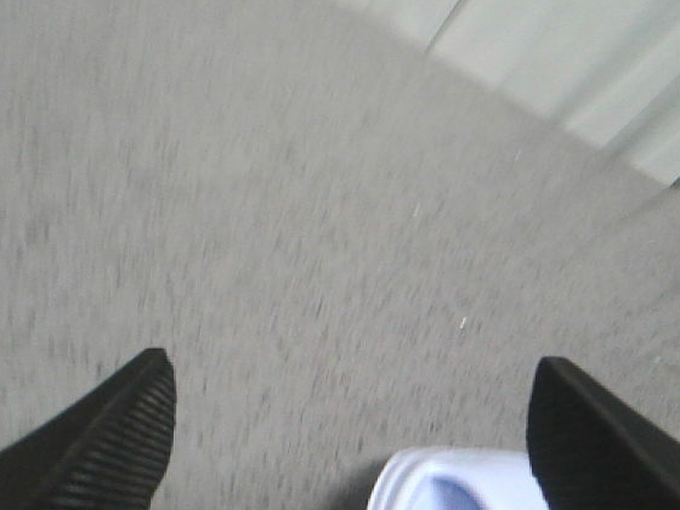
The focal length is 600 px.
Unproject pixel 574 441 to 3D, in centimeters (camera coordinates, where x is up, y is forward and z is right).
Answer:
(-3.0, 9.7, 3.8)

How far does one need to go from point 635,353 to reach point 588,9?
33.7 cm

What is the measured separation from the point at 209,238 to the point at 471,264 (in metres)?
0.179

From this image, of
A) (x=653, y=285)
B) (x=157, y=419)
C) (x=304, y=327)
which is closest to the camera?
(x=157, y=419)

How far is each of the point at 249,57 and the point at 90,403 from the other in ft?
1.073

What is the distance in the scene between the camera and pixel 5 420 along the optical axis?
0.615 feet

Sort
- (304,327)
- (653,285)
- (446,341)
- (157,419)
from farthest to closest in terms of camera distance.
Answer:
(653,285) → (446,341) → (304,327) → (157,419)

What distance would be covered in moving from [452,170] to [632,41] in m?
0.293

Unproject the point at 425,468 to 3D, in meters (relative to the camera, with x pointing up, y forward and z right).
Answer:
(-0.075, 0.215, 0.030)

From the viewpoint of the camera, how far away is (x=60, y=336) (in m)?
0.211

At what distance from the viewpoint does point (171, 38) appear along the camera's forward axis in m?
0.347

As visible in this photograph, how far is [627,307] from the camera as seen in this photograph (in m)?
0.460

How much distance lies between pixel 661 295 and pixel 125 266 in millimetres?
451

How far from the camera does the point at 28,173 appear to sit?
0.793ft

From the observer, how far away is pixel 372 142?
0.402m

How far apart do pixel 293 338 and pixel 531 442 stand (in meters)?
0.159

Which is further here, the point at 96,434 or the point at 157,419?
the point at 157,419

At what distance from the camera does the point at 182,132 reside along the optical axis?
30.5 cm

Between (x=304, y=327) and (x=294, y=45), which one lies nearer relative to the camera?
(x=304, y=327)

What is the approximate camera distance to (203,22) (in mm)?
375

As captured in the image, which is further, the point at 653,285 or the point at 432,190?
the point at 653,285

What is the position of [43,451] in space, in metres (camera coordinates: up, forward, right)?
(-0.024, 0.078, -0.037)

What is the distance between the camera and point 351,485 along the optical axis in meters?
0.236
